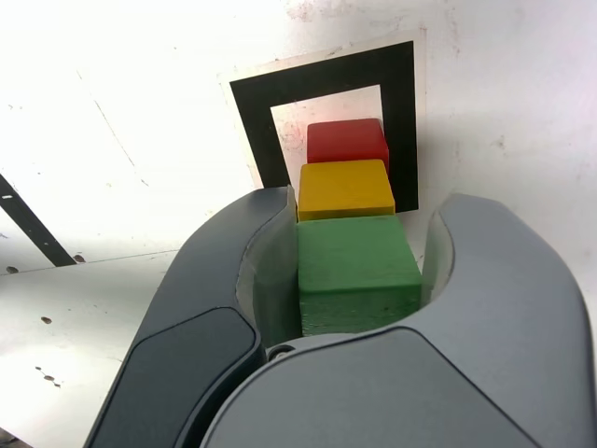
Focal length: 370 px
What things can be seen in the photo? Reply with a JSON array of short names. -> ["green block", "yellow block", "red block", "black square outline", "grey gripper", "white surface", "black strip"]
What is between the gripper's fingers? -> A green block.
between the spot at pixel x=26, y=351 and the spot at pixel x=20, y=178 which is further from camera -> spot at pixel x=26, y=351
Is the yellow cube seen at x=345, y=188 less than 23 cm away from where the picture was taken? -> Yes.
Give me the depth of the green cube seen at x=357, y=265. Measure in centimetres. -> 12.4
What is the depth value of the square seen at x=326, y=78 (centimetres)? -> 19.5
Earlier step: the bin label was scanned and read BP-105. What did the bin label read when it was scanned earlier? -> BP-105
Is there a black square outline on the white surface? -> Yes, there is.
